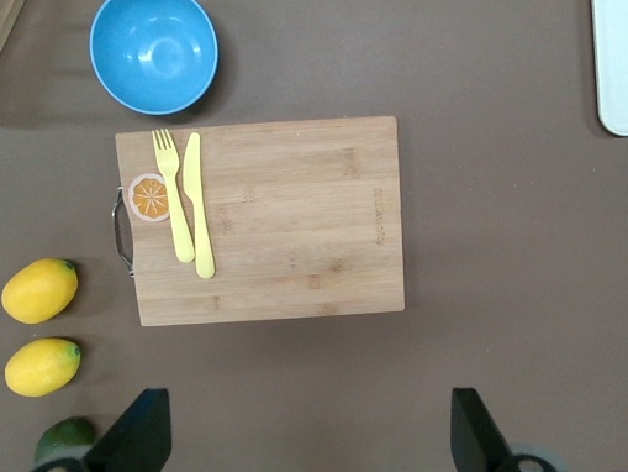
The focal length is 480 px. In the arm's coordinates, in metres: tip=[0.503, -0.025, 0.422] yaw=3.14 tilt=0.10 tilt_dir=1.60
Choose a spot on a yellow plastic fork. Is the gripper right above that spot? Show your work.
Yellow plastic fork: pixel (172, 192)
Spot straight below the gripper: (332, 204)
Gap right in the image ≈ -0.186 m
Gap up in the image ≈ 0.021 m
Image right, in the arm's axes = (cos(yaw), sin(yaw)) = (cos(3.14), sin(3.14)) = (-1.000, 0.002)
Image up, in the arm's axes = (-sin(yaw), cos(yaw)) = (-0.002, -1.000)
Move = gap right * image right + gap up * image up = -0.186 * (-1.000, 0.002) + 0.021 * (-0.002, -1.000) = (0.186, -0.021) m
Goal = tip + move = (0.503, -0.025) + (0.186, -0.021) = (0.689, -0.046) m
Length of the move = sqrt(0.186^2 + (-0.021)^2) = 0.187 m
Lined up (within 0.02 m)? 0.187 >= 0.02, so no
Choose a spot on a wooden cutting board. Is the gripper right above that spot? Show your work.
Wooden cutting board: pixel (290, 219)
Spot straight below the gripper: (332, 204)
Gap right in the image ≈ -0.050 m
Gap up in the image ≈ -0.017 m
Image right, in the arm's axes = (cos(yaw), sin(yaw)) = (cos(3.14), sin(3.14)) = (-1.000, 0.002)
Image up, in the arm's axes = (-sin(yaw), cos(yaw)) = (-0.002, -1.000)
Move = gap right * image right + gap up * image up = -0.050 * (-1.000, 0.002) + (-0.017) * (-0.002, -1.000) = (0.050, 0.017) m
Goal = tip + move = (0.503, -0.025) + (0.050, 0.017) = (0.553, -0.008) m
Length of the move = sqrt(0.050^2 + 0.017^2) = 0.053 m
Lined up (within 0.02 m)? 0.053 >= 0.02, so no
